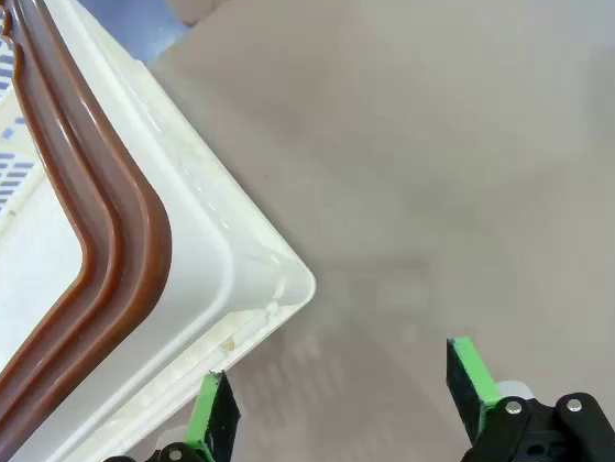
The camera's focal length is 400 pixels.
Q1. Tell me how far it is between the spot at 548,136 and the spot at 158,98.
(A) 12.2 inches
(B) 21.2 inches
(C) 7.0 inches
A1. A

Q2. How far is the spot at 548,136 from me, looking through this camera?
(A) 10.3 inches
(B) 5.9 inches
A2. A

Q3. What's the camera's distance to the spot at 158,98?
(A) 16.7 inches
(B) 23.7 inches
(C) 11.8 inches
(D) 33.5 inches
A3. C

